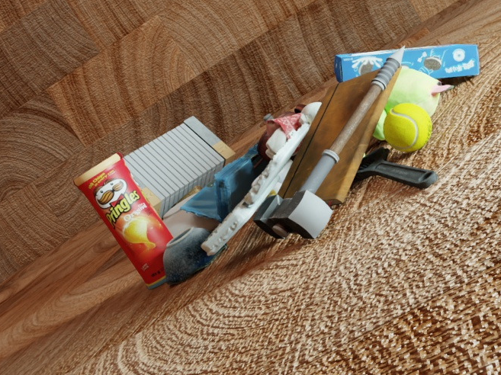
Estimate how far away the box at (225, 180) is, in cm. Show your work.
Opposite edges: (186, 211), (257, 145)
Physical span across the line of sight: about 18.5 cm
Span in the image = sqrt((257 - 186)^2 + (211 - 145)^2) = 97 px
Focal length: about 700 px
Depth = focal length * physical span / span in the image = 700 * 18.5 / 97 = 133.5 cm
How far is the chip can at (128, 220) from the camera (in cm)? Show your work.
Opposite edges: (85, 172), (164, 282)
Physical span across the line of sight: about 22.1 cm
Span in the image = sqrt((164 - 85)^2 + (282 - 172)^2) = 135 px
Depth = focal length * physical span / span in the image = 700 * 22.1 / 135 = 114.6 cm
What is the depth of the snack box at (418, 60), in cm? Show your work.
Opposite edges: (333, 70), (478, 58)
Physical span across the line of sight: about 26.4 cm
Span in the image = sqrt((478 - 333)^2 + (70 - 58)^2) = 145 px
Depth = focal length * physical span / span in the image = 700 * 26.4 / 145 = 127.4 cm
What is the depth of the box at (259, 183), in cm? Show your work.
Opposite edges: (309, 127), (206, 254)
Physical span across the line of sight: about 23.4 cm
Span in the image = sqrt((309 - 206)^2 + (254 - 127)^2) = 164 px
Depth = focal length * physical span / span in the image = 700 * 23.4 / 164 = 99.9 cm
